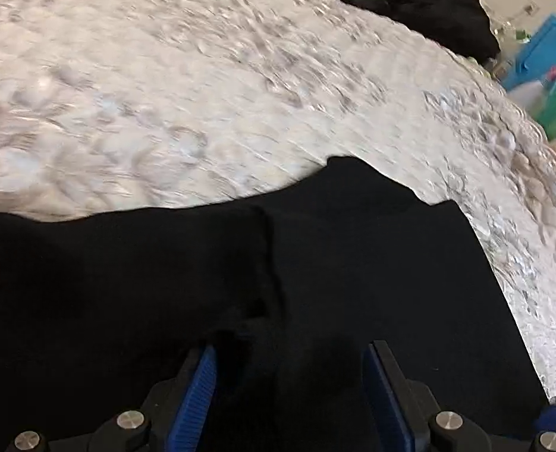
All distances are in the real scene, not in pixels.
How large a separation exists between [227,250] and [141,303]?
0.135 ft

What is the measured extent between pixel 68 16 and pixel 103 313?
23.1 centimetres

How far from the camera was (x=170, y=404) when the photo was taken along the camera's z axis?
0.08m

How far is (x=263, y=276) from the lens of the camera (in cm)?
14.4

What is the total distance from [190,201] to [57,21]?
0.19 metres

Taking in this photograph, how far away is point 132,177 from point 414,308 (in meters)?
0.15

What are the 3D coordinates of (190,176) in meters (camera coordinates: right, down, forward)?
(-0.043, -0.024, 0.174)

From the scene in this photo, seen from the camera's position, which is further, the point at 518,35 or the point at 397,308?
the point at 518,35

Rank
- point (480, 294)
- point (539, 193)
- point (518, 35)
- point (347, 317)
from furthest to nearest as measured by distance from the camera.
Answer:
point (518, 35) → point (539, 193) → point (480, 294) → point (347, 317)

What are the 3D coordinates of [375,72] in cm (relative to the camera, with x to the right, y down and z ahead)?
(10.9, -17.5, 37.9)

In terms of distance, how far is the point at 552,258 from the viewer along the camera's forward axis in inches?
14.14

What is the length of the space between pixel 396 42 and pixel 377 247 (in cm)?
42.6

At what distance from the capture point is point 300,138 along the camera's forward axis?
0.23m

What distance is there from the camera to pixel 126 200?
151 millimetres

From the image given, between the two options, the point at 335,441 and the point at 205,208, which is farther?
the point at 205,208

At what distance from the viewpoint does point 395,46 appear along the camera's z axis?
1.521ft

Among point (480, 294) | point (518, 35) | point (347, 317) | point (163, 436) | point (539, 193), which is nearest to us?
point (163, 436)

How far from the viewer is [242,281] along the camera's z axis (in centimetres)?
14.0

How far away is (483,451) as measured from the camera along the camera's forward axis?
0.06 meters

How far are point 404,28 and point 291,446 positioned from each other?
2.043ft

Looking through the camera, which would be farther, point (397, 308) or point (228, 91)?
point (228, 91)

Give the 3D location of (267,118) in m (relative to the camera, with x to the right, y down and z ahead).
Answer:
(-0.007, -0.070, 0.231)

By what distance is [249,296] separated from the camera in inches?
5.38
